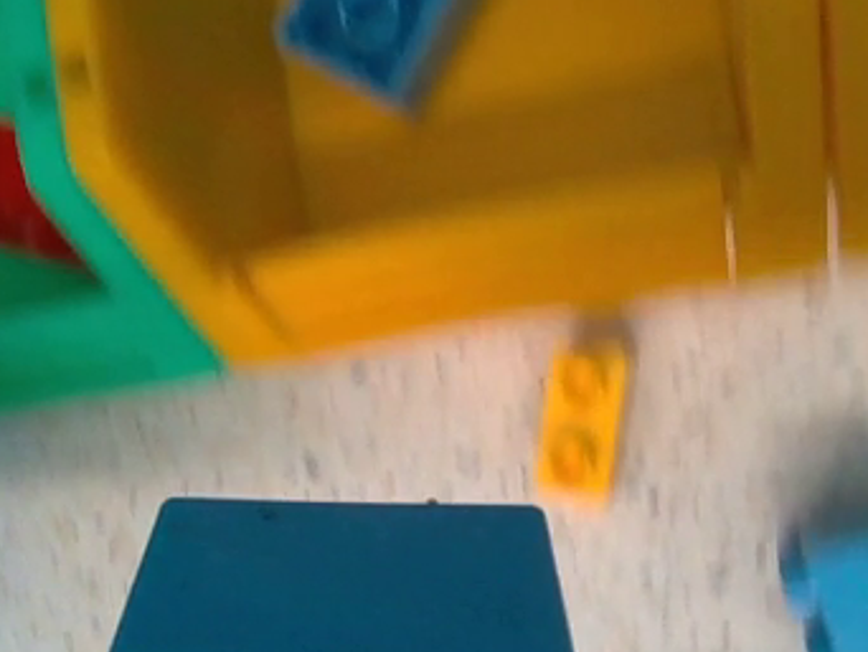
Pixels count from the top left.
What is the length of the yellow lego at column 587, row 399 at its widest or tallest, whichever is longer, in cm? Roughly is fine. 3 centimetres
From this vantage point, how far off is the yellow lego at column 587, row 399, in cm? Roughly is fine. 20 centimetres
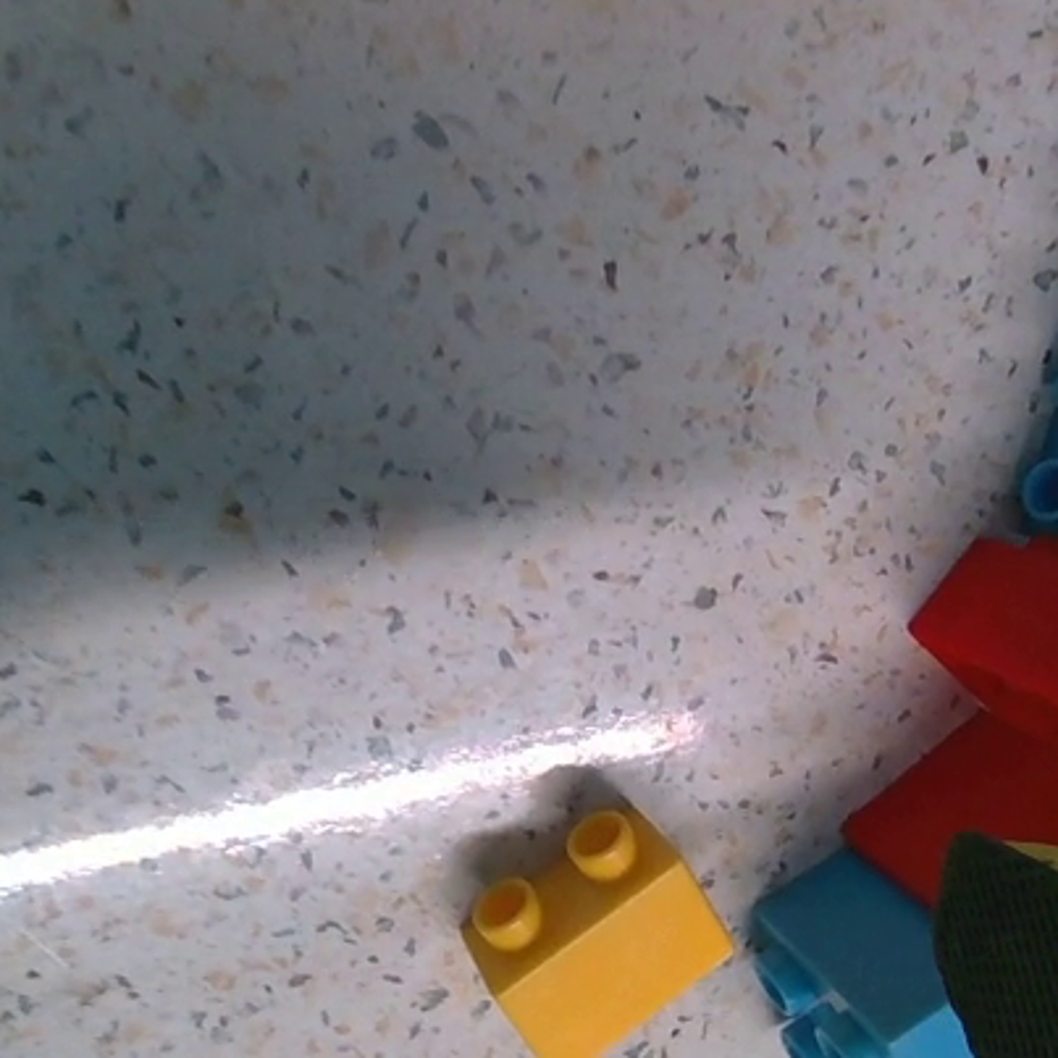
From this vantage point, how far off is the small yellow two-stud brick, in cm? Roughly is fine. 14 centimetres
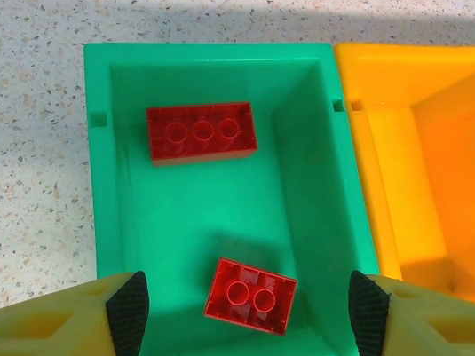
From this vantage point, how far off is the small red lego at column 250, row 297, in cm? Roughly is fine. 20 centimetres
